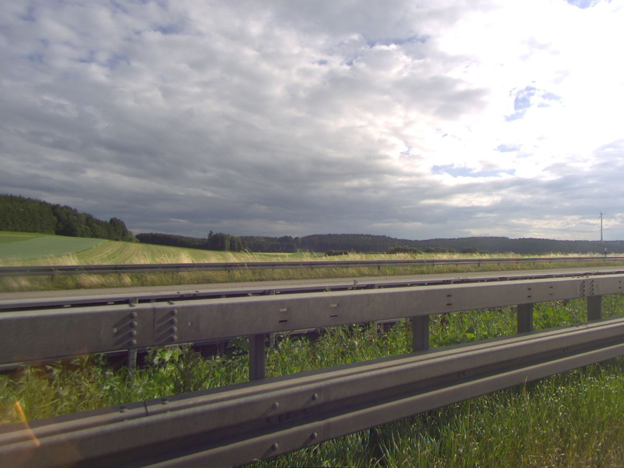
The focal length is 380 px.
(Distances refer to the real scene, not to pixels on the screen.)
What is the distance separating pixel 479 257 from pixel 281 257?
13.0 m

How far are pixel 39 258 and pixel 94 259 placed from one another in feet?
5.48

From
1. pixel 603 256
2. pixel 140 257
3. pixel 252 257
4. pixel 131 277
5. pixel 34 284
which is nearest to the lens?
pixel 34 284

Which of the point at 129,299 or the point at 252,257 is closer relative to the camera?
the point at 129,299

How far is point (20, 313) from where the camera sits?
832 cm

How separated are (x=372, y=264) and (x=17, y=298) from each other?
14588 millimetres

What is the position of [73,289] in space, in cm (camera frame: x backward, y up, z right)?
(-1200, -164, -732)

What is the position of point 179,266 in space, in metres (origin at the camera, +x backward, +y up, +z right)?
(-14.99, -1.21, -5.09)

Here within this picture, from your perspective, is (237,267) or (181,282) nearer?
(181,282)

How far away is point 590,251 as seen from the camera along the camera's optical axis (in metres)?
31.8

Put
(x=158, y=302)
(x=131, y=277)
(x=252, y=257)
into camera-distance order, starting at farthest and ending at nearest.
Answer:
(x=252, y=257), (x=131, y=277), (x=158, y=302)

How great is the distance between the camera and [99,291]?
11.6 meters

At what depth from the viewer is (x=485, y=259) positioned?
24.2 meters

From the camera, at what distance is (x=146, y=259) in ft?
50.3

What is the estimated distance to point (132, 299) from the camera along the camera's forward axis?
10.1 metres

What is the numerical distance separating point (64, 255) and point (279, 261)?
798 cm

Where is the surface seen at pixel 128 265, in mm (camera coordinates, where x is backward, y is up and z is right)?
(-14223, -1096, -6694)

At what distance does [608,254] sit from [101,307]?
38.3m

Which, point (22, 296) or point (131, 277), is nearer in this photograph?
point (22, 296)

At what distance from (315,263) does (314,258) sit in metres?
2.33

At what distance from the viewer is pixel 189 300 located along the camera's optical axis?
10.1 m

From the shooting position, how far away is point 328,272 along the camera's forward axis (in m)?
18.0

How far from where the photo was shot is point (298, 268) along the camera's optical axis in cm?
1850
